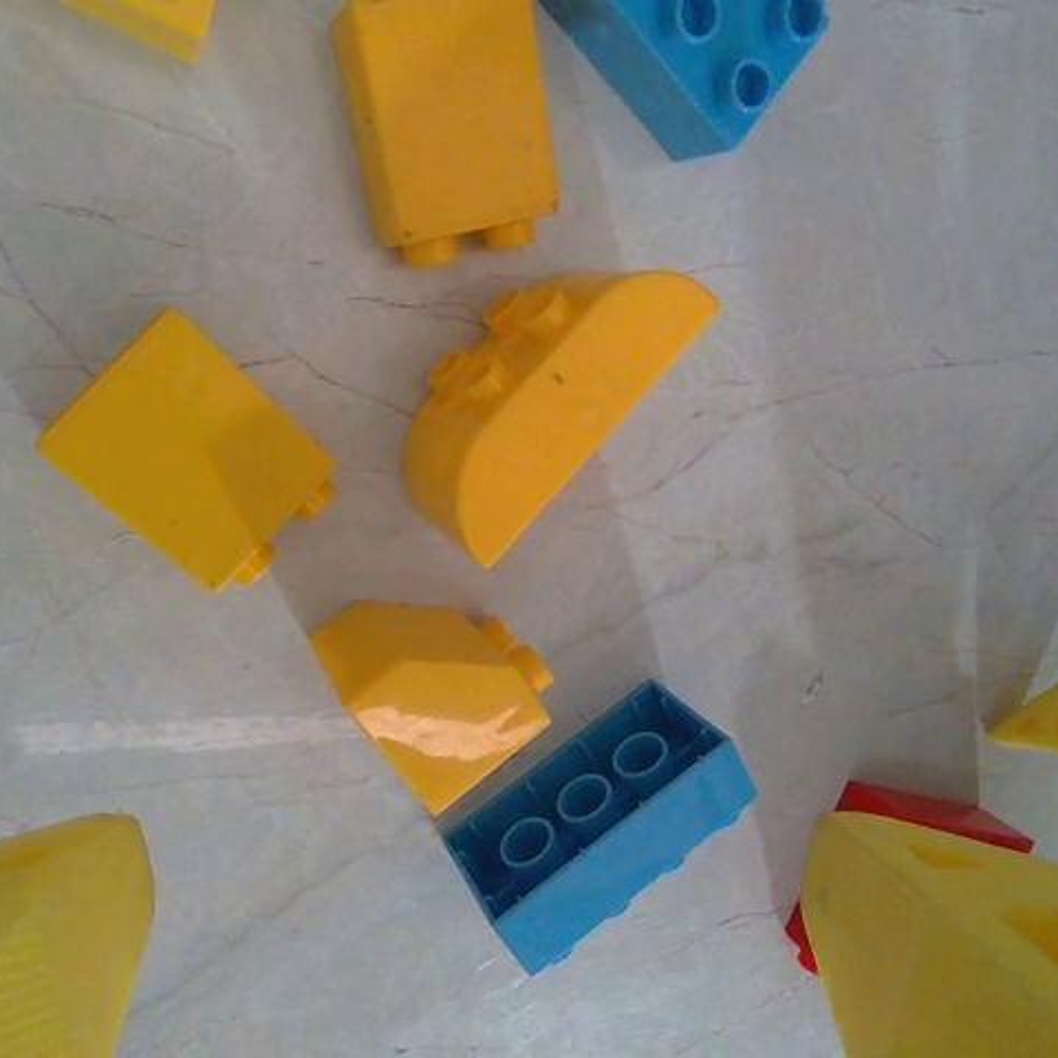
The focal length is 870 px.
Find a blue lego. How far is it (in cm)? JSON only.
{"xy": [554, 858], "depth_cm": 18.6}
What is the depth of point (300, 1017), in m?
0.200
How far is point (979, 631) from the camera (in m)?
0.252
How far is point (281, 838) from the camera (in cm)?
18.6
